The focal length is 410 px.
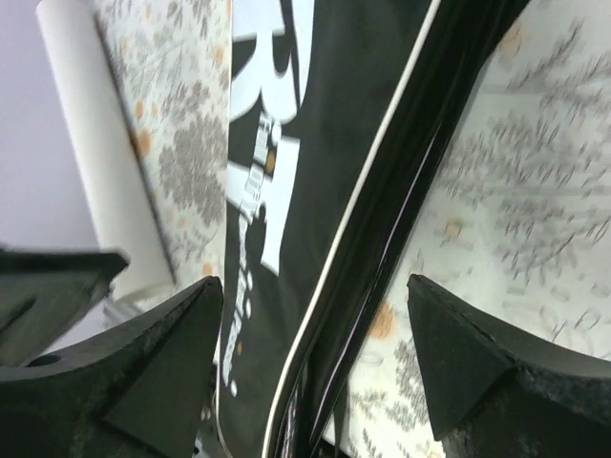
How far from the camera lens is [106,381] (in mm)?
69

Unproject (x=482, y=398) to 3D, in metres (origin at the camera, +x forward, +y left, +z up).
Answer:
(0.080, -0.035, -0.034)

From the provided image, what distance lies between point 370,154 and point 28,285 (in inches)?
7.45

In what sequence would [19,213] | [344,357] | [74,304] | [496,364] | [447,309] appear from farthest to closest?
[19,213] → [344,357] → [74,304] → [447,309] → [496,364]

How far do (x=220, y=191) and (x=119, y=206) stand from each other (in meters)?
0.159

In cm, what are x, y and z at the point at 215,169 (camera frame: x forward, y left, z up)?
(38.0, 8.2, 5.5)

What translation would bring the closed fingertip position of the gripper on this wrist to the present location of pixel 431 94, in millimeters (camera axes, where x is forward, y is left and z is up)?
(35, -53, 80)

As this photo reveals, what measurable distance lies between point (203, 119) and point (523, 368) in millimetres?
364

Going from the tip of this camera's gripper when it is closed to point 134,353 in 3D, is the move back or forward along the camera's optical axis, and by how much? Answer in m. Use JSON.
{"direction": "back", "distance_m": 0.068}

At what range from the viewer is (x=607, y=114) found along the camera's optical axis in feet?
0.508

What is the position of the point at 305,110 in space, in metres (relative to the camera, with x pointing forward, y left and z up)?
(0.233, 0.000, 0.067)

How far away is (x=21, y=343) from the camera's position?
0.219 m

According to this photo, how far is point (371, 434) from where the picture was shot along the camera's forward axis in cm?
27.6

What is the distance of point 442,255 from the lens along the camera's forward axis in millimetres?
218

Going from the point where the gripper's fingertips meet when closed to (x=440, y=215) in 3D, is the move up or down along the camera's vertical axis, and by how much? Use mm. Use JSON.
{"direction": "up", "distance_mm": 27}

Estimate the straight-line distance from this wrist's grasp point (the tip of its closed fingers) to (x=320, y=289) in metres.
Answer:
0.088

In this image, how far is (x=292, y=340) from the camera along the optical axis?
0.850 ft

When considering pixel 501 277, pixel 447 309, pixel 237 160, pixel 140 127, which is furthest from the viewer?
pixel 140 127

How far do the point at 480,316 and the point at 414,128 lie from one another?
113 millimetres

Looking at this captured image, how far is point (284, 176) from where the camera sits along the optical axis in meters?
0.255

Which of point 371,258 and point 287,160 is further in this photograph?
point 287,160

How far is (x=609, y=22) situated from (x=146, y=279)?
43.4 centimetres

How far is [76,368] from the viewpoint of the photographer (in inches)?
2.66

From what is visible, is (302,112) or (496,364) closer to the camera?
(496,364)

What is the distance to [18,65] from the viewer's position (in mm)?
616

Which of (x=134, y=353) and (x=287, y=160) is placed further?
(x=287, y=160)

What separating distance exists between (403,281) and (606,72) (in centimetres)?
13.7
